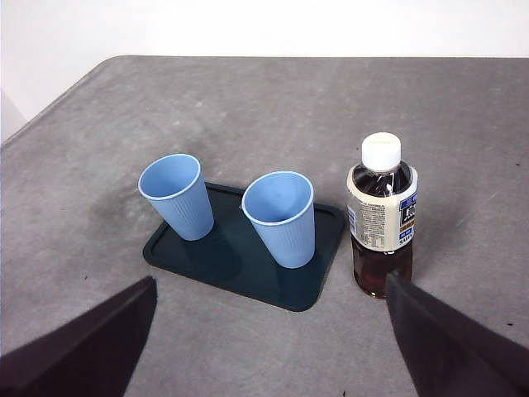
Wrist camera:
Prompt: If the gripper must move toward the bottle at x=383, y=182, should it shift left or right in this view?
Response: right

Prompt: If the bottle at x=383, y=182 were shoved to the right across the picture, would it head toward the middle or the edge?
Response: the edge

